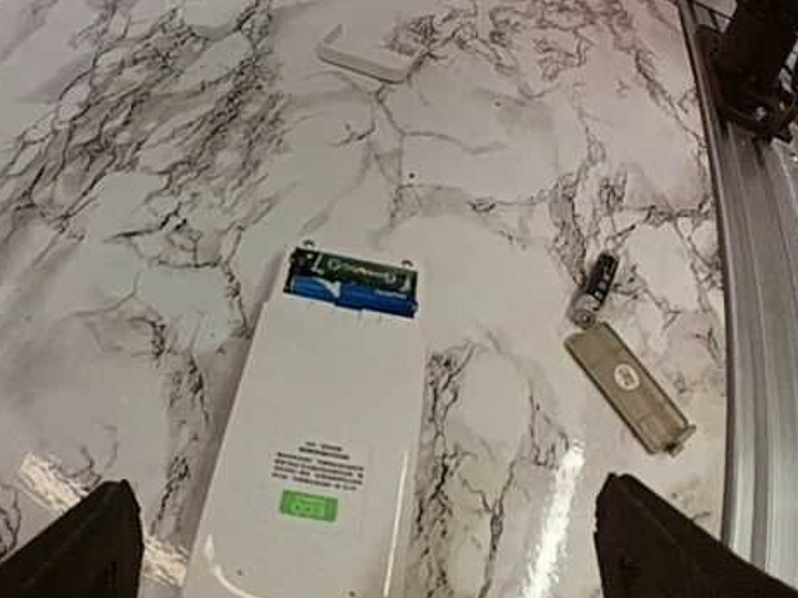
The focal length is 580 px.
Q: If depth is the z coordinate along the optical axis, pointing away from the lens, is the depth of the white remote control located at <314, 452> lower than that of the metal rail located at <774, 309>? Answer in JSON.
A: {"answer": "yes"}
Q: From the camera's view, which side of the metal rail located at <774, 309> should I push, left or right, to slide it away from the white remote control located at <314, 452>? Answer in JSON.
A: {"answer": "left"}
Q: Suppose the picture is rotated 180 degrees. Which side of the gripper would the metal rail located at <774, 309> then be on, left or right? Answer in JSON.
A: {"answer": "left"}
Q: Would turning the camera right swing it toward or away from the flat grey cover plate located at <631, 386>? Answer in JSON.
A: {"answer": "toward"}
